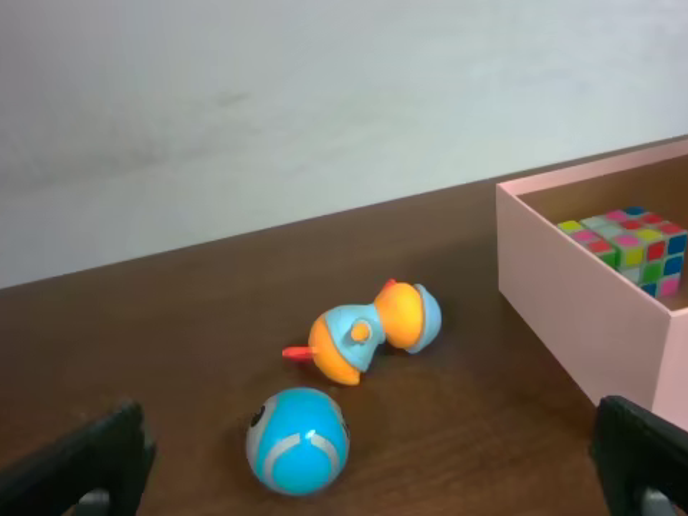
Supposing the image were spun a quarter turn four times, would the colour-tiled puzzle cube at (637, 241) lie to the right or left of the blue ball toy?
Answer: right
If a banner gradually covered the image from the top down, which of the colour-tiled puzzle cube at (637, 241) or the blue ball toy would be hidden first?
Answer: the colour-tiled puzzle cube
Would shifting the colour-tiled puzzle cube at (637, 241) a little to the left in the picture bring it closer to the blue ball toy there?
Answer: yes
